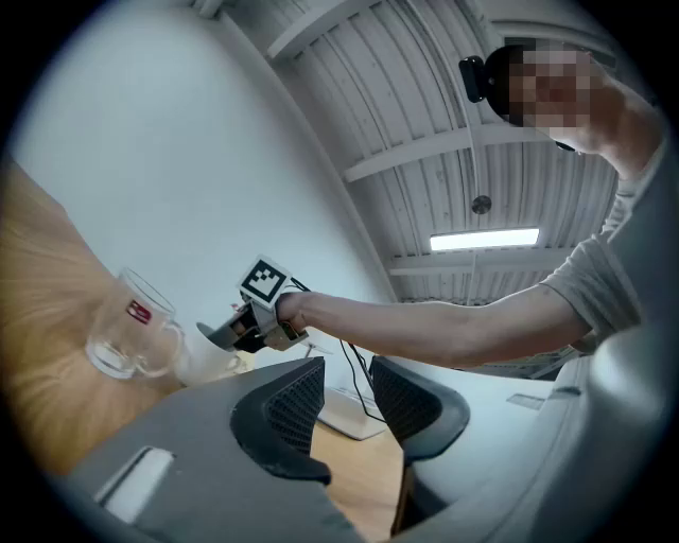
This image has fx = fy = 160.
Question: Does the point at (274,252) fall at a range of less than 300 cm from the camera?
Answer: yes

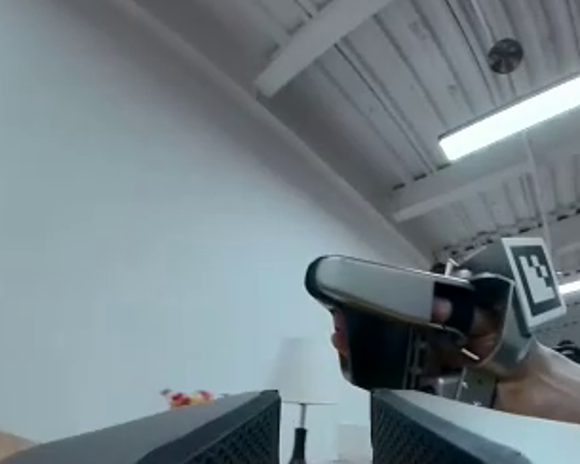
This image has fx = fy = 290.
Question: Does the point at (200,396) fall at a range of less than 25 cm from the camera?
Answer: no

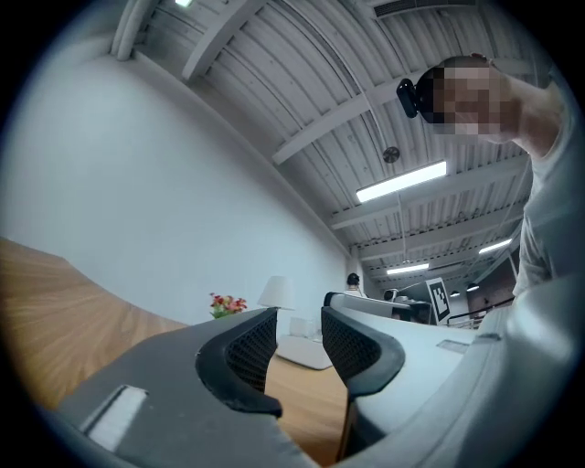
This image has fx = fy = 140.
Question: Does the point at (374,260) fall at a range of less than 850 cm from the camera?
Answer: yes

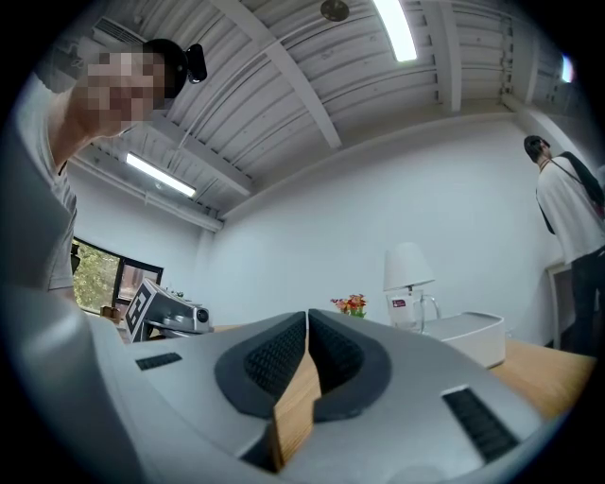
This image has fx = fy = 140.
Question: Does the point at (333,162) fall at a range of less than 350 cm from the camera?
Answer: yes

